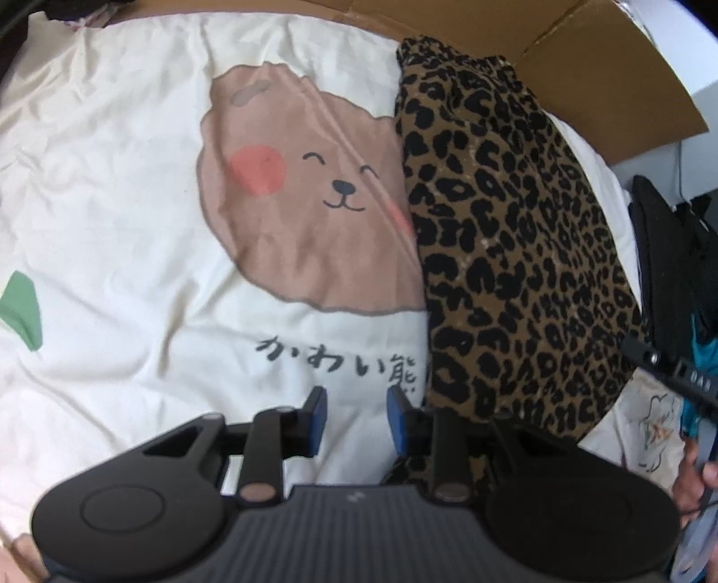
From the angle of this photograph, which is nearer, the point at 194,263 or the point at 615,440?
the point at 194,263

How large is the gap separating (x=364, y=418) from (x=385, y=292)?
0.083 m

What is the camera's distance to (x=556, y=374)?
9.65 inches

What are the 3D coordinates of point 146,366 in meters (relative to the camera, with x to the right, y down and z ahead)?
(-0.122, 0.032, 0.165)

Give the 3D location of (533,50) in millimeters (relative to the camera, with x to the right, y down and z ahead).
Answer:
(213, -317, 272)

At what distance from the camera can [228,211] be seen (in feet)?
0.636

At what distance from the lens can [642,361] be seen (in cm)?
25.7

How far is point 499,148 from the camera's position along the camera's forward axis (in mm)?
243

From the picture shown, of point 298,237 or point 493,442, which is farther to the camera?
point 298,237

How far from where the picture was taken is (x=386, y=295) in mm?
221

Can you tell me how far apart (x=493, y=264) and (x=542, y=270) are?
6.5 centimetres

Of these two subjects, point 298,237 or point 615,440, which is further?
point 615,440

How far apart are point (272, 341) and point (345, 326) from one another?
0.046 meters

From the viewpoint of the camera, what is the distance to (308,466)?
0.613ft

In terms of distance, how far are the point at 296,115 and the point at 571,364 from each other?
308 mm

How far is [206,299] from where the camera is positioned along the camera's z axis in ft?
0.602

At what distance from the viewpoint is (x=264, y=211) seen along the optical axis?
20.2 centimetres
